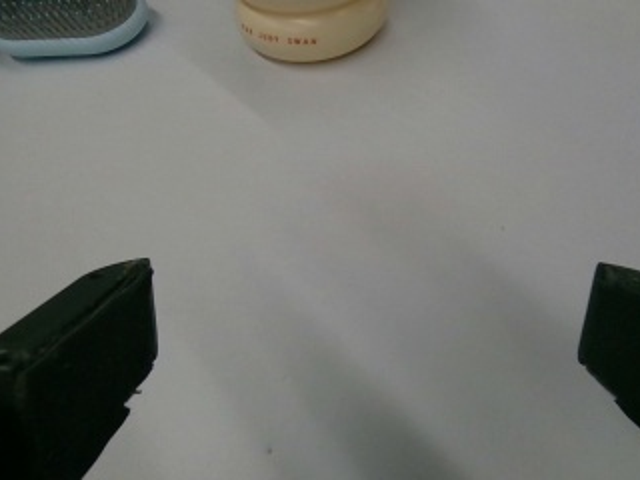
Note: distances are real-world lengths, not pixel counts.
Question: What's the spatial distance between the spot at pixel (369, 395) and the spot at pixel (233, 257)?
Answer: 88 mm

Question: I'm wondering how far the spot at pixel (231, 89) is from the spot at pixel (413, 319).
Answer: 187 mm

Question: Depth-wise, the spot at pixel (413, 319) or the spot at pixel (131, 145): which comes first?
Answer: the spot at pixel (413, 319)

